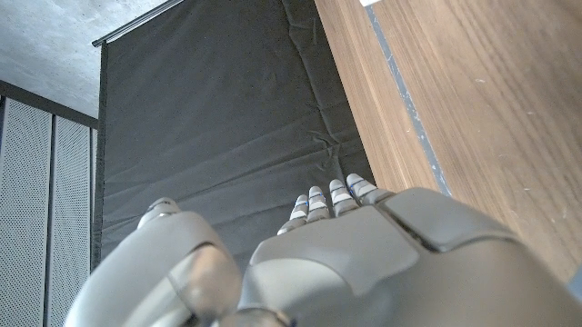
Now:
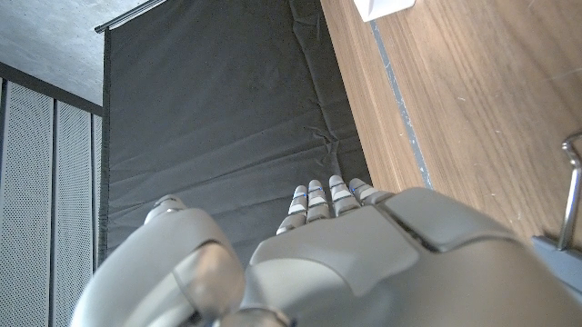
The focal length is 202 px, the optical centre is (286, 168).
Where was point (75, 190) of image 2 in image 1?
[72, 205]
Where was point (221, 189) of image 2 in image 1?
[219, 198]
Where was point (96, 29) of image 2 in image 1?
[94, 43]
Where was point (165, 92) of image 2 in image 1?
[161, 101]
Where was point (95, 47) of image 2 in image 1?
[93, 62]
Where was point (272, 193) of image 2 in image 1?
[272, 201]
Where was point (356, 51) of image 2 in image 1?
[355, 48]
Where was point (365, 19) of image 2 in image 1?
[363, 6]
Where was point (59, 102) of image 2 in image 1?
[58, 117]
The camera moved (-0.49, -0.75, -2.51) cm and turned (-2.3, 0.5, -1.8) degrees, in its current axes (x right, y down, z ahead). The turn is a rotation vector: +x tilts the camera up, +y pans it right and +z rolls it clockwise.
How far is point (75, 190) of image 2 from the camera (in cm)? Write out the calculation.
Match in image 1: (72, 205)
Lens distortion: small
Corrected for the turn = (72, 205) rotated by (2.3, -0.5, 1.8) degrees = (69, 190)
Disparity in x = 69 − 75 = -6 px, too small to triangulate
Depth ≈ 118.6 cm
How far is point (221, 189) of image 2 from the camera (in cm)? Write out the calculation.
Match in image 1: (219, 198)
Lens distortion: small
Corrected for the turn = (219, 198) rotated by (2.3, -0.5, 1.8) degrees = (217, 188)
Disparity in x = 217 − 221 = -4 px, too small to triangulate
Depth ≈ 60.9 cm
